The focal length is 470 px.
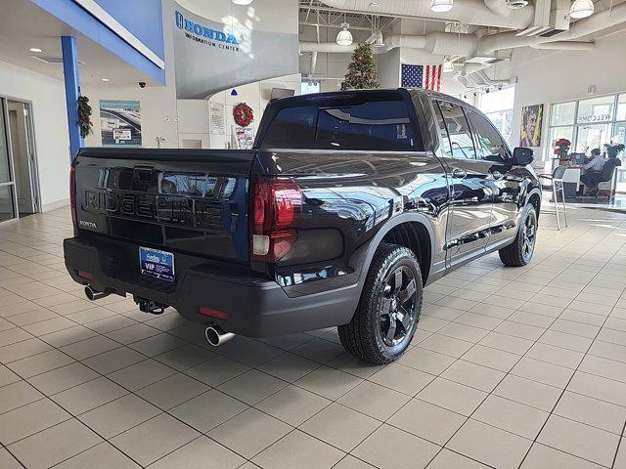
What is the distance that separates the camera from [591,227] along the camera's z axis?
7730 millimetres

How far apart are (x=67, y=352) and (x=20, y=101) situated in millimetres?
7730

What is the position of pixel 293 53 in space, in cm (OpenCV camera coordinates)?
(-55, -521, 1351)

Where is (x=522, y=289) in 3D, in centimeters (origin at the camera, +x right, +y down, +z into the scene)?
(189, 50, 424)

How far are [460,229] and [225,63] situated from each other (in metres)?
11.2

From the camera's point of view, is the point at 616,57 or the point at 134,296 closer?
the point at 134,296

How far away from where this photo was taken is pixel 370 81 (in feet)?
24.8

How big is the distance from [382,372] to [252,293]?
43.3 inches

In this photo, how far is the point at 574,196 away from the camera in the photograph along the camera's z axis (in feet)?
38.5

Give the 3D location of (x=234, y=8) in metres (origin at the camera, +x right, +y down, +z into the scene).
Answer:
(-2.12, -6.11, 12.70)

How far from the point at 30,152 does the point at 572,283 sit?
9.46 metres

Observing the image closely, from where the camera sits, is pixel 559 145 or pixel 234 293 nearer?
pixel 234 293

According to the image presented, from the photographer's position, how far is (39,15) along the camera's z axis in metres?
5.20

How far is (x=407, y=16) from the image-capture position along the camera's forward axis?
1058cm

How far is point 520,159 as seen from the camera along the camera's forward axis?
13.6ft

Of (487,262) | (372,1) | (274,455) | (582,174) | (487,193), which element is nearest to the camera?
(274,455)

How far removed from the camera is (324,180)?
2113 mm

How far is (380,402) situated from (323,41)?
60.2ft

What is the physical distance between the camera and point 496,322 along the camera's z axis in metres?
3.41

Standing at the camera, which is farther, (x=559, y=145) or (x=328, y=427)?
(x=559, y=145)

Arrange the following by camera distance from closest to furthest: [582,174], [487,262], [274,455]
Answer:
[274,455], [487,262], [582,174]

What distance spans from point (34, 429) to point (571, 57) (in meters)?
17.6

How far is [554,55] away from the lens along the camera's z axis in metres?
16.1
